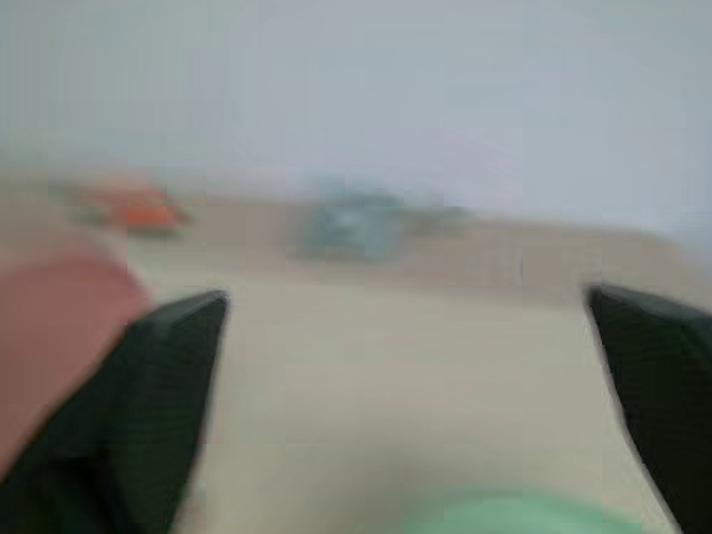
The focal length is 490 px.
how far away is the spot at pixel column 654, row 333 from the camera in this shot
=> ~7.6 cm.
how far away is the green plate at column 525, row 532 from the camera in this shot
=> ~25.0 cm.
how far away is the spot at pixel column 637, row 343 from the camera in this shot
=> ~8.2 cm.
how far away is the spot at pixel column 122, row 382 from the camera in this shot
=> ~6.3 cm.
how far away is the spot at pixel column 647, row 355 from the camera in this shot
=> ~7.9 cm.
